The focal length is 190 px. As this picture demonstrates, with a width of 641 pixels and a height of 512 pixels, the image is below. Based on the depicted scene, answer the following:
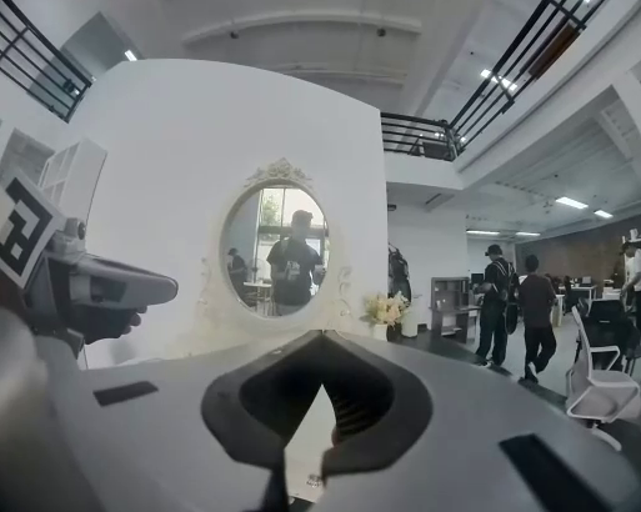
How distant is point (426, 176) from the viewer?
2.248m

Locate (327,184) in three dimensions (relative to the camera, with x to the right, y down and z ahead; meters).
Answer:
(0.031, -0.306, 0.766)

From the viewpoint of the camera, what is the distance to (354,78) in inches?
134.45

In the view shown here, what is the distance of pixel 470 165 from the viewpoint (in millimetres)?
2004

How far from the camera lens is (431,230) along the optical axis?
3419 mm

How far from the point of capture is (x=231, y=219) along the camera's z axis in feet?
2.558

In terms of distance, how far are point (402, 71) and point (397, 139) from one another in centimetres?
256.5

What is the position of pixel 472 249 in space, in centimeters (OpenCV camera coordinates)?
(354.2, -9.2, 366.6)

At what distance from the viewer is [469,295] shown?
327.1 cm

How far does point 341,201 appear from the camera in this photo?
0.768 m

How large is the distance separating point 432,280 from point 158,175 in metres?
4.087

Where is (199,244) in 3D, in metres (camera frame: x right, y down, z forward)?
(-0.520, -0.043, 0.735)

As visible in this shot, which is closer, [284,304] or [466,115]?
[284,304]

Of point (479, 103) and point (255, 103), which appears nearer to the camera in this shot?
point (255, 103)

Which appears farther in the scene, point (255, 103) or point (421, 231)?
point (421, 231)

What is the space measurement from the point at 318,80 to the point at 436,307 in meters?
5.872

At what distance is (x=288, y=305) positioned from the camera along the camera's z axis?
29.69 inches

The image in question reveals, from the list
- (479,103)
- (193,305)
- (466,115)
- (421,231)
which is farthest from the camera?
(421,231)

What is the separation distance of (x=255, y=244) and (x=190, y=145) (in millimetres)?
622

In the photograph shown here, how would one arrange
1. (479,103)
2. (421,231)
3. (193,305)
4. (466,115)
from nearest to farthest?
1. (193,305)
2. (479,103)
3. (466,115)
4. (421,231)

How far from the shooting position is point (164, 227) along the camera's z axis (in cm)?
72.4

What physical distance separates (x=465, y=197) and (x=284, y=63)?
15.973 feet

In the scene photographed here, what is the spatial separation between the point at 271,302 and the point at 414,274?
327.9cm
